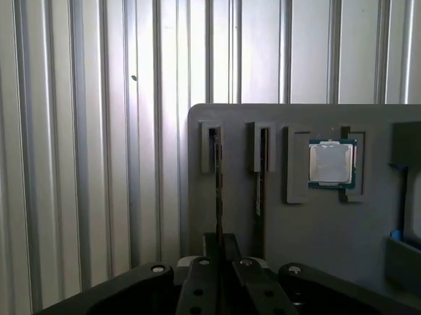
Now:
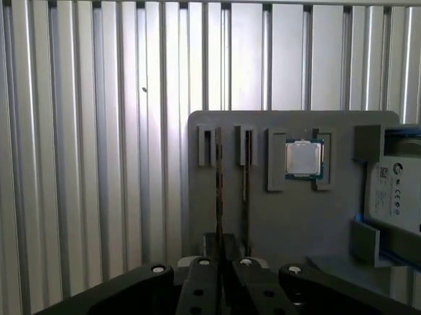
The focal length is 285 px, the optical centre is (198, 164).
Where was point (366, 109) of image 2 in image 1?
[406, 101]
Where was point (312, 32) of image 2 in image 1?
[340, 8]
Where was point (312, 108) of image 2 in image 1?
[339, 101]
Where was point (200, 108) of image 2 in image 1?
[203, 100]
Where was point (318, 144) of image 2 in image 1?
[349, 146]
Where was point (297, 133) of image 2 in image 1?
[322, 132]
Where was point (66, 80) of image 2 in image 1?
[37, 64]
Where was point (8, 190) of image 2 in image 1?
out of view
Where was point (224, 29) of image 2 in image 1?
[233, 3]
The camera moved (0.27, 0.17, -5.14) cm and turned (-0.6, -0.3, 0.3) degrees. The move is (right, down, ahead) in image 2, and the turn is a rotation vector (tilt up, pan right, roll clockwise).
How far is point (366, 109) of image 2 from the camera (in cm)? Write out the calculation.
Match in image 1: (406, 101)
Lens distortion: small
With the camera's turn undone = (406, 101) rotated by (0.6, 0.3, -0.3) degrees = (408, 97)
Shift in x = 408 - 366 = 42 px
Pixels from centre = 408 - 198 = 210 px
Depth = (focal length * move right - pixels from centre * move ahead) / shift = (285 * 0.27 - 210 * (-5.14)) / 42 = (76.95 - (-1079.4)) / 42 = 1156.35 / 42 = 27.5 cm
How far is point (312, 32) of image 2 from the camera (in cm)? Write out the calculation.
Match in image 1: (340, 8)
Lens distortion: small
With the camera's turn undone = (340, 8) rotated by (0.6, 0.3, -0.3) degrees = (342, 3)
Shift in x = 342 - 312 = 30 px
Pixels from centre = 342 - 198 = 144 px
Depth = (focal length * move right - pixels from centre * move ahead) / shift = (285 * 0.27 - 144 * (-5.14)) / 30 = (76.95 - (-740.16)) / 30 = 817.11 / 30 = 27.2 cm
